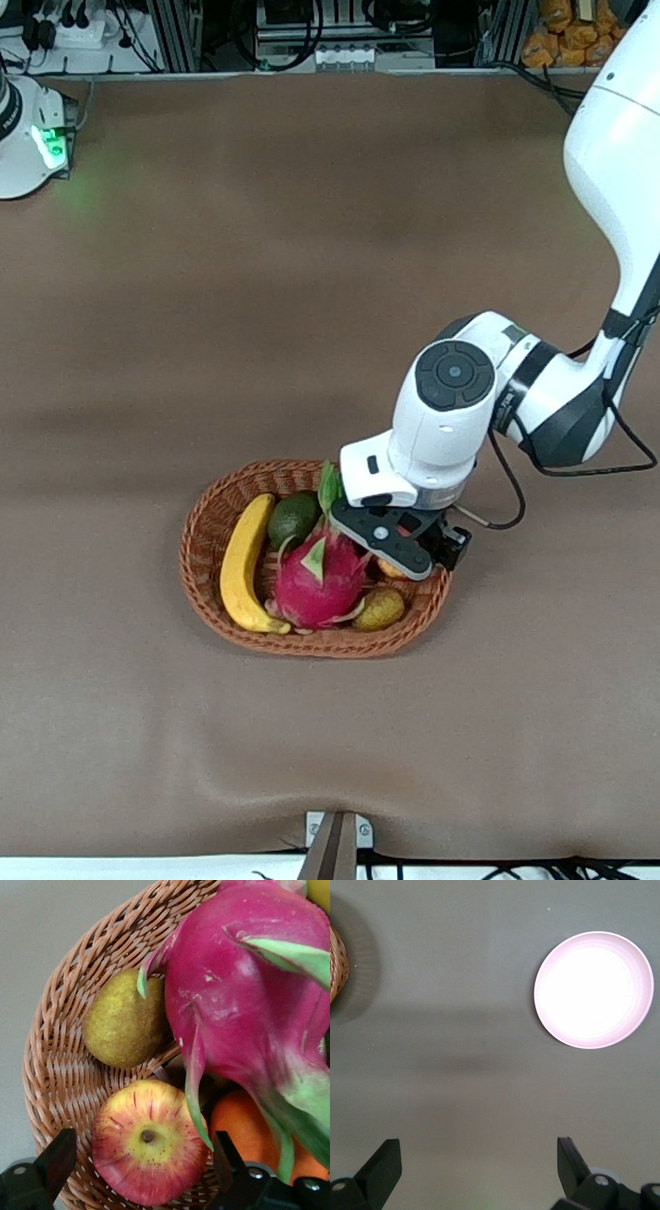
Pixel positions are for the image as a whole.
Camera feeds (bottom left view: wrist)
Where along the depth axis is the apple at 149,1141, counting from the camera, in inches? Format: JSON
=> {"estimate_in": 5.8}
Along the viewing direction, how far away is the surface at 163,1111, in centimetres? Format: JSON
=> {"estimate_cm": 14.7}
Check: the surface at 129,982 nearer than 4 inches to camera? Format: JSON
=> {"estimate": false}
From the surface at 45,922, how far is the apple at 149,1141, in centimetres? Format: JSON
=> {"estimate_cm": 21.8}
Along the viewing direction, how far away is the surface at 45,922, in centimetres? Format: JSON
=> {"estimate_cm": 24.4}
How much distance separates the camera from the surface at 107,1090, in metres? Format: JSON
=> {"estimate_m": 0.211}
